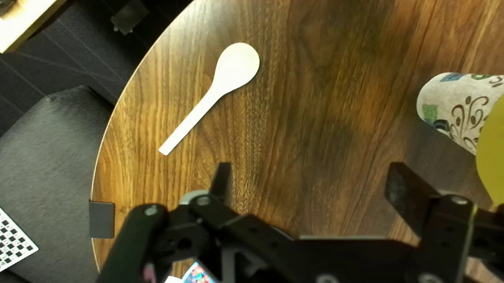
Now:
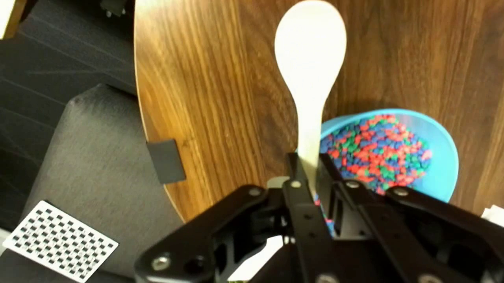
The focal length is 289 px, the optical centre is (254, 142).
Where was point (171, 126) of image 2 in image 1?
[115, 193]
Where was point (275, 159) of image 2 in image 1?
hidden
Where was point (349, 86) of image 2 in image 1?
[270, 202]
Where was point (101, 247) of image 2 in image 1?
[19, 247]
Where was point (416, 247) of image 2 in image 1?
on the gripper
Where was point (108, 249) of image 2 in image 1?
[26, 251]
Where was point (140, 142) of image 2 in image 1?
hidden
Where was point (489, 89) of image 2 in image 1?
[379, 232]
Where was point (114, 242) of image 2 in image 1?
[35, 246]
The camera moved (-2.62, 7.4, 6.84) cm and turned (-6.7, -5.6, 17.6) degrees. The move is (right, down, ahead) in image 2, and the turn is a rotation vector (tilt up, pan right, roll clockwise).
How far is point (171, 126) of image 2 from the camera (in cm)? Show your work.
Same point in image 1: (115, 193)
Lens distortion: small
With the camera's turn undone = (115, 193) rotated by (6.7, 5.6, -17.6) degrees = (166, 191)
Disparity in y = 191 - 126 = 65 px
Pixels from centre = 191 - 142 = 49 px
Depth = (focal length * move down - pixels from centre * move ahead) / disparity = (289 * 7.4 - 49 * 6.84) / 65 = (2138.6 - 335.16) / 65 = 1803.44 / 65 = 27.7 cm
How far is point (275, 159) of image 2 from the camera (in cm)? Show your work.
Same point in image 1: hidden, so can't triangulate
Depth ~ 31.2 cm
